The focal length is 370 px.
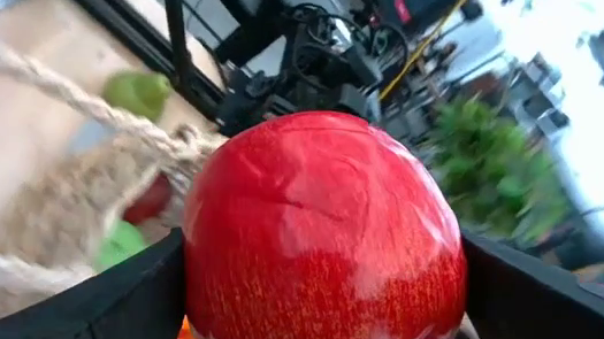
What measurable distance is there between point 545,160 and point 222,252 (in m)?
0.56

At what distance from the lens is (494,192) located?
52.4cm

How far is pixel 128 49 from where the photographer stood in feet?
1.88

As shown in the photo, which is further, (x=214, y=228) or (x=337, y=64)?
(x=337, y=64)

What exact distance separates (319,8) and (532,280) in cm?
76.2

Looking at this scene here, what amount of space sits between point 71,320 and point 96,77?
0.53 m

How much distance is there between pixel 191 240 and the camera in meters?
0.09

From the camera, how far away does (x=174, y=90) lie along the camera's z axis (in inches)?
24.34

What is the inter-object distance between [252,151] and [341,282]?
37 mm

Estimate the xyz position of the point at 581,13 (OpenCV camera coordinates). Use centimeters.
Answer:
(292.6, -163.7, 399.1)

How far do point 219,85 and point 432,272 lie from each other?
27.89 inches

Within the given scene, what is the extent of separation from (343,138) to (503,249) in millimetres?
47

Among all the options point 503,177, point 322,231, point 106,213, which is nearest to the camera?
point 322,231

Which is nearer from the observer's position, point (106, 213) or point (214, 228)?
point (214, 228)

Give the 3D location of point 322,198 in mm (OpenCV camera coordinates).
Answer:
(5, 7, 84)

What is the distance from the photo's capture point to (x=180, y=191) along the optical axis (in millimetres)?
473

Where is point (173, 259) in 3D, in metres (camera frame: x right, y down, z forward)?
(-0.030, 0.021, 0.086)

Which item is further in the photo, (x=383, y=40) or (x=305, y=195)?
(x=383, y=40)

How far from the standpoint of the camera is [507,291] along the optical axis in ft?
0.27

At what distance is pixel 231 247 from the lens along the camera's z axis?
0.08 meters

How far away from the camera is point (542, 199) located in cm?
52.3

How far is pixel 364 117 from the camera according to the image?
48.4 centimetres

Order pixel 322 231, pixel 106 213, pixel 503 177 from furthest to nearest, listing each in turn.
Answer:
pixel 503 177 → pixel 106 213 → pixel 322 231
